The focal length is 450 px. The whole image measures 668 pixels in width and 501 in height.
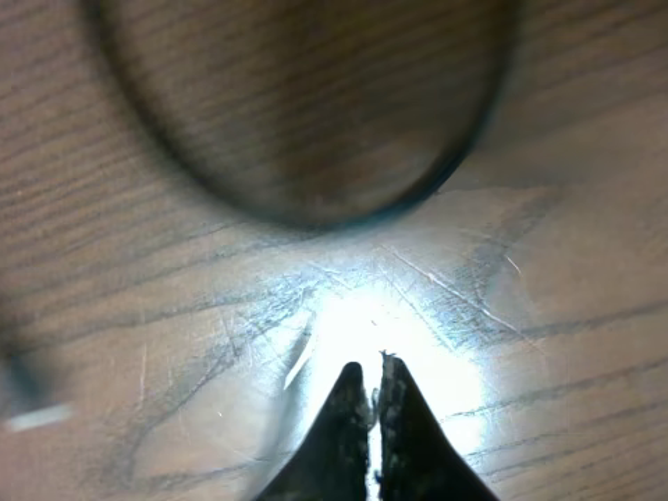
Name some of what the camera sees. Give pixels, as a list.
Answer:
- blurred black cable (356, 220)

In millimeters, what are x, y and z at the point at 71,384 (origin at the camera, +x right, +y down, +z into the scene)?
(-91, 47, 162)

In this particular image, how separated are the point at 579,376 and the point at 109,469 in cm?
17.3

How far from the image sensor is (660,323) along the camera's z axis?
14.5 centimetres

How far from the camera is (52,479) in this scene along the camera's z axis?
0.173 m

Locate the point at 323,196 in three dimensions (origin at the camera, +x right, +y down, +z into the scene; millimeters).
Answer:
(-3, -17, 141)

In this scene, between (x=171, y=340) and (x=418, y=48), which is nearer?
(x=418, y=48)

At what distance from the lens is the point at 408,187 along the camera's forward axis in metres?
0.139

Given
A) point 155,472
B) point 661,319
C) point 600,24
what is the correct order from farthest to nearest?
point 155,472 → point 661,319 → point 600,24

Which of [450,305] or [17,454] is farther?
[17,454]

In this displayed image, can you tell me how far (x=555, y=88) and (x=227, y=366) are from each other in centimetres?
13.8

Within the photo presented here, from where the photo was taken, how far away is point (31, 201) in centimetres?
14.6

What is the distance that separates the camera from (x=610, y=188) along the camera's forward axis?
135mm

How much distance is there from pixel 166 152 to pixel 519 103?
10.8 centimetres

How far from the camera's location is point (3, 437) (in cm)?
16.9

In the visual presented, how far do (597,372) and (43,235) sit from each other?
7.49 inches

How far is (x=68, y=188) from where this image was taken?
0.145m

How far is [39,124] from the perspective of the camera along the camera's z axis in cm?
14.0
